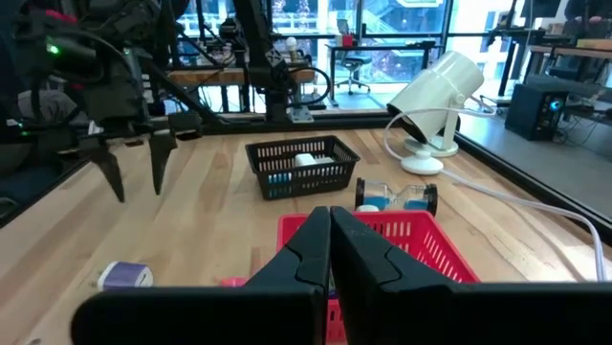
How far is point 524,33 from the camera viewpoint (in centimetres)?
329.8

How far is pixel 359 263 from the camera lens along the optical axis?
0.071 metres

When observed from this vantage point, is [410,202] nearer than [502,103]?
Yes

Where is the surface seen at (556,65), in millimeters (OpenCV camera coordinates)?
(2640, -1092, 3226)

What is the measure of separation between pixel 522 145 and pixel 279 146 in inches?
124.59

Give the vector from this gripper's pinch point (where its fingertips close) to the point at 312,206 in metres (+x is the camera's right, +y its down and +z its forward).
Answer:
(0.000, 0.032, 0.327)

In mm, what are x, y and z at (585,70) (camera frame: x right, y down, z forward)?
(2724, -962, 2981)

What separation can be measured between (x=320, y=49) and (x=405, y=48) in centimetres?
106.9

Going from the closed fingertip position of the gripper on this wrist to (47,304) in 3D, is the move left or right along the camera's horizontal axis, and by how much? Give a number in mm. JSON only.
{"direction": "left", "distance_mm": 248}

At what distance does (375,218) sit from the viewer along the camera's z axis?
0.313m

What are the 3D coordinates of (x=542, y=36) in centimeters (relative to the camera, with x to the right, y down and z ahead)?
(249.5, -139.1, 322.1)

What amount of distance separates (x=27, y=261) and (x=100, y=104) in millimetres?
188

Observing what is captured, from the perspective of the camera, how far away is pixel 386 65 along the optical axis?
394.2 cm

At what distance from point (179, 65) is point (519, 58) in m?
3.624

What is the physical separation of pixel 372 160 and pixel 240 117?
0.369 metres

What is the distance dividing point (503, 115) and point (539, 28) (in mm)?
952

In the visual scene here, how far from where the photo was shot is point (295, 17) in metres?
3.716

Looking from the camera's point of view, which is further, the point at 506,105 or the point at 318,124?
the point at 506,105

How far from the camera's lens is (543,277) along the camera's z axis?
0.309 metres

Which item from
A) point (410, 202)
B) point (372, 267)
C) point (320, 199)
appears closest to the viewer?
point (372, 267)

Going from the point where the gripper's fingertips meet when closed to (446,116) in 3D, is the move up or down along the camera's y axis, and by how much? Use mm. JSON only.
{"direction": "up", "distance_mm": 114}

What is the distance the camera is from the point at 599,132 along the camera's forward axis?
289.1 cm

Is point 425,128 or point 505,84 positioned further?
point 505,84

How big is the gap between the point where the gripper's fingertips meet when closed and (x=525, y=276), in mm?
306

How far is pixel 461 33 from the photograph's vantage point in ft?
12.788

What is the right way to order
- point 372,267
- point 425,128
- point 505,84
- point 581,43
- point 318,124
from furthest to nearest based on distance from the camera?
point 505,84 > point 581,43 > point 318,124 > point 425,128 > point 372,267

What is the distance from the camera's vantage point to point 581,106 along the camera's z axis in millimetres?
2902
